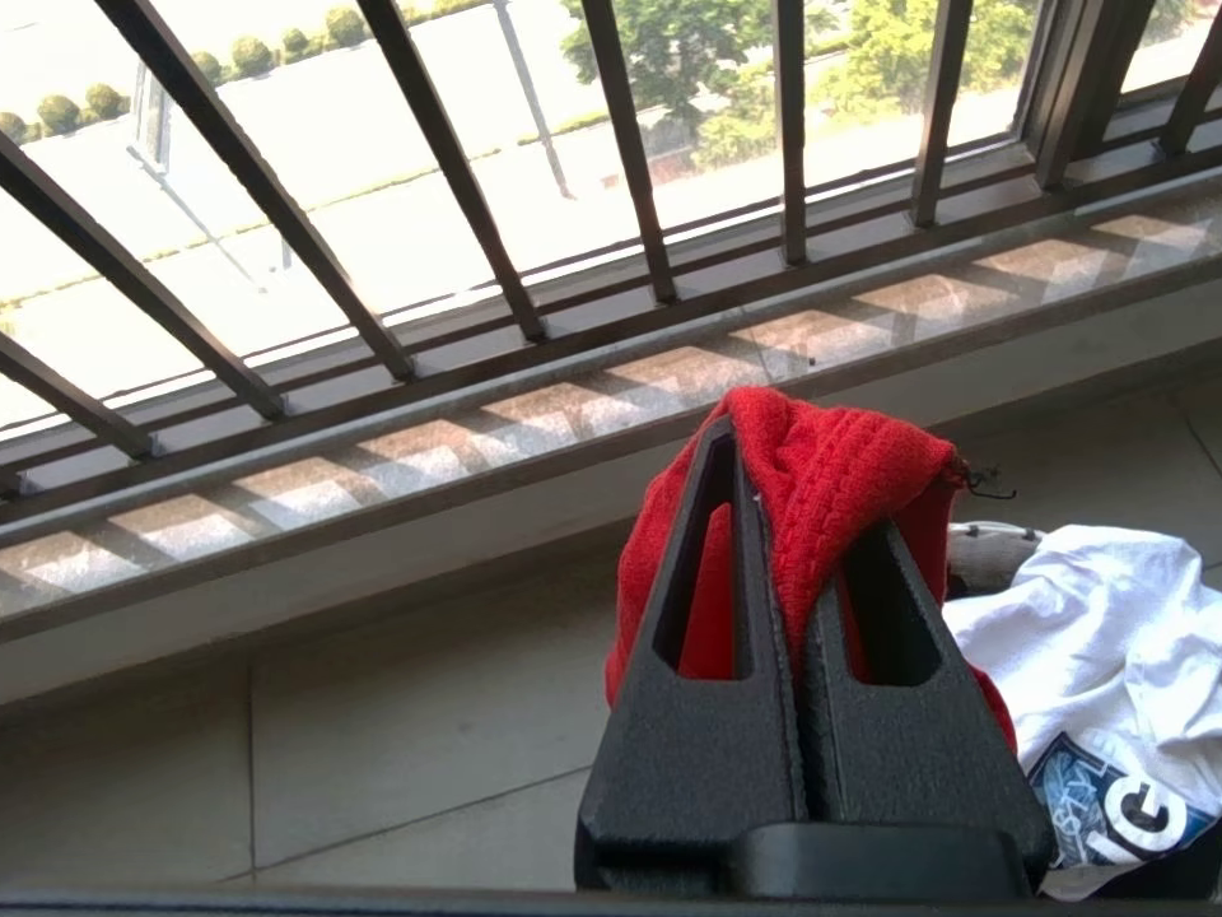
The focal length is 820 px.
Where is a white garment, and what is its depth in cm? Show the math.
Location: (1100, 638)
Edges: (1061, 529), (1177, 849)
Size in pixels = √((1177 − 1061)² + (849 − 529)²) = 340 px
True size ≈ 22.0 cm
Depth = focal length × true size / size in pixels = 820 × 22.0 / 340 = 53.1 cm
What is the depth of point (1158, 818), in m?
0.519
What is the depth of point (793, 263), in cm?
76.7
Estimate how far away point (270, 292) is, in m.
0.681
